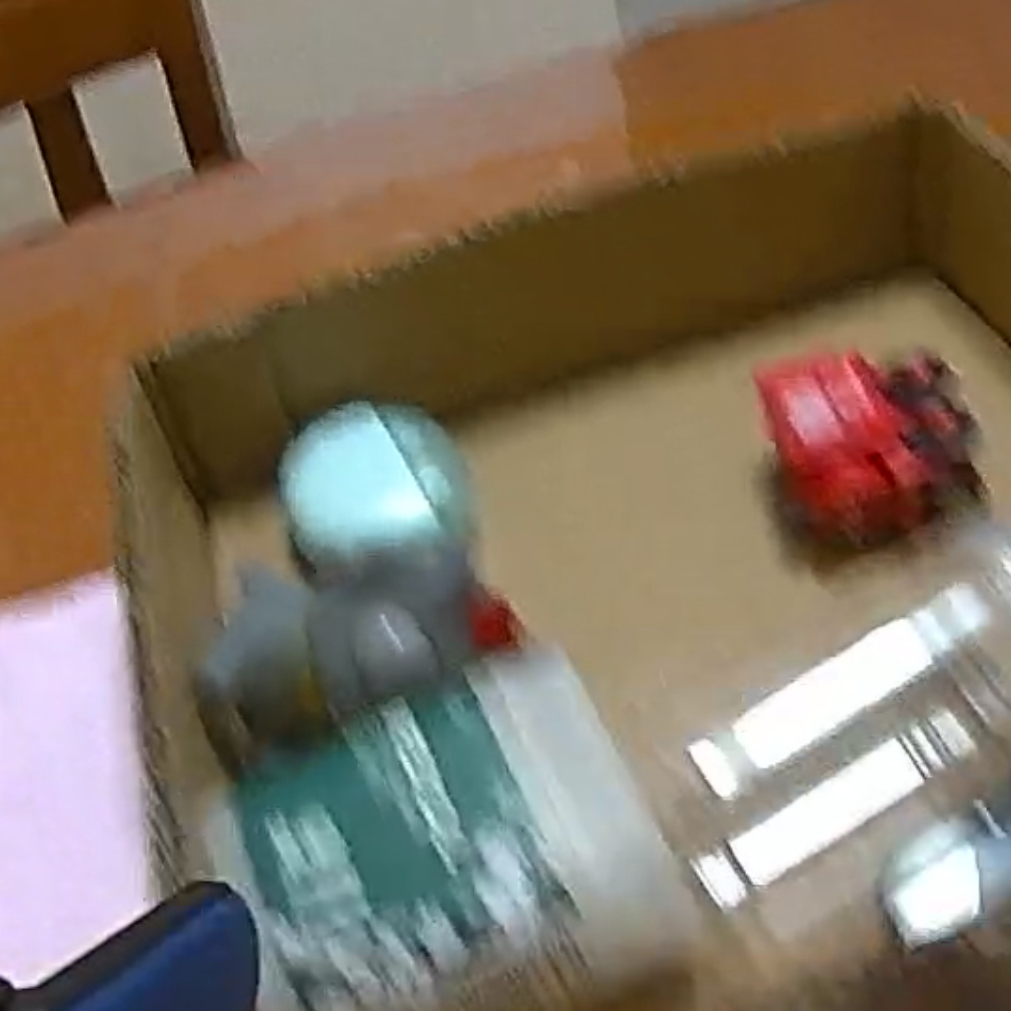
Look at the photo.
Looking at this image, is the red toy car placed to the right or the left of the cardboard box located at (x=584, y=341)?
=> right
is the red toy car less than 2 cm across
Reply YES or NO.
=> NO.
